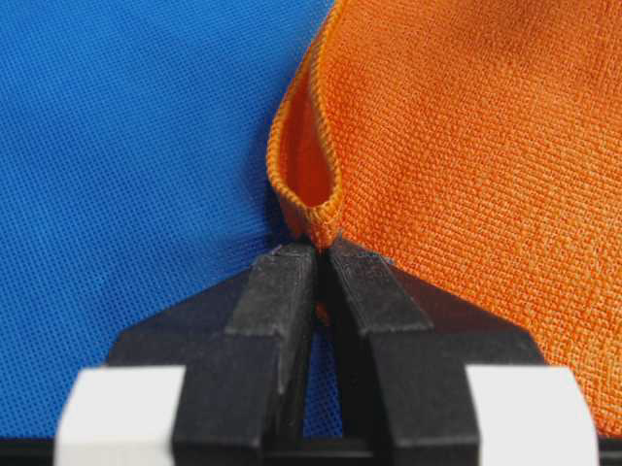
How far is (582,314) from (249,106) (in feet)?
0.341

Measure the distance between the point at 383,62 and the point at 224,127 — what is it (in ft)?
0.169

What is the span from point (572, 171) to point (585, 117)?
17 mm

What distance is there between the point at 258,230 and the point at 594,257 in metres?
0.090

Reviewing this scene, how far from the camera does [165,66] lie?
174 mm

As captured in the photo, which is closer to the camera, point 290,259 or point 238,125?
point 290,259

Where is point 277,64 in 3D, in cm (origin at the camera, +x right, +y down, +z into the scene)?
(-0.6, -4.6, 17.4)

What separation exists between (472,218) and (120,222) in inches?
3.66

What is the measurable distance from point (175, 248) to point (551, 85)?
11.6cm

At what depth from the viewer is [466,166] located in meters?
0.171

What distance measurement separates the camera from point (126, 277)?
0.151m

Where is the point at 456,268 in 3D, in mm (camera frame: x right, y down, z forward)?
(41, 10, 164)

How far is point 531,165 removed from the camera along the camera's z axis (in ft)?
0.561

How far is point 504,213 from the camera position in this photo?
0.168 m

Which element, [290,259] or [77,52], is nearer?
[290,259]

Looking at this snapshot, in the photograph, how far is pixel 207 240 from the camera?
0.155 metres

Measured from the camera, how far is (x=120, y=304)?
0.504 ft

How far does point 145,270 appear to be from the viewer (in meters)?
0.151

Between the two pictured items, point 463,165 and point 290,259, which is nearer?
point 290,259

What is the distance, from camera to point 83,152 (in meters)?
0.164

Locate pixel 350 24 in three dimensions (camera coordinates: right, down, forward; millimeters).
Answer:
(15, -61, 184)
